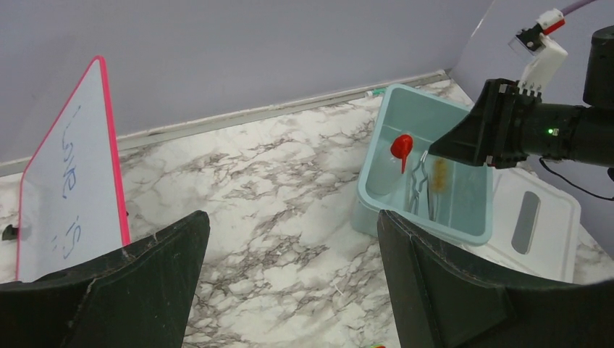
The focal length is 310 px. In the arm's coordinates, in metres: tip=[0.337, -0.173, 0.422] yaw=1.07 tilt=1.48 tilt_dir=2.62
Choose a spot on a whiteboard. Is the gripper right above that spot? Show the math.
Whiteboard: at (73, 219)
Spot straight below the gripper: (263, 338)
Gap right in the image: about -0.239 m
Gap up in the image: about 0.104 m
Image right, in the arm's axes = (cos(yaw), sin(yaw)) = (cos(1.07), sin(1.07)) = (0.480, 0.877)
Image up, in the arm's axes = (-sin(yaw), cos(yaw)) = (-0.877, 0.480)
Move = gap right * image right + gap up * image up = -0.239 * (0.480, 0.877) + 0.104 * (-0.877, 0.480) = (-0.206, -0.160) m
Goal = tip + move = (0.337, -0.173) + (-0.206, -0.160) = (0.131, -0.333) m
Length of the move = sqrt((-0.206)^2 + (-0.160)^2) = 0.261 m
Lined up (within 0.02 m)? 0.261 >= 0.02, so no
